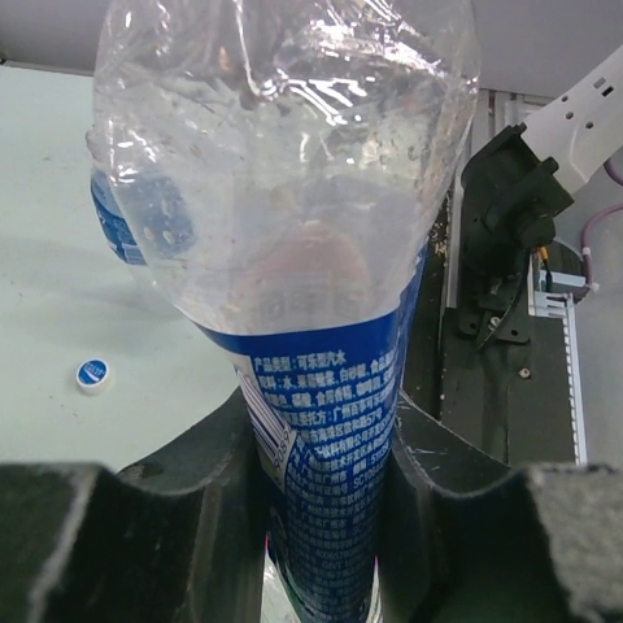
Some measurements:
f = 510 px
Before I pick it up, is the white cap at (94, 377) wider than 1 centimetre? (yes/no)
Answer: Yes.
farther from camera: the white cap at (94, 377) or the bottle at (306, 122)?
Answer: The white cap.
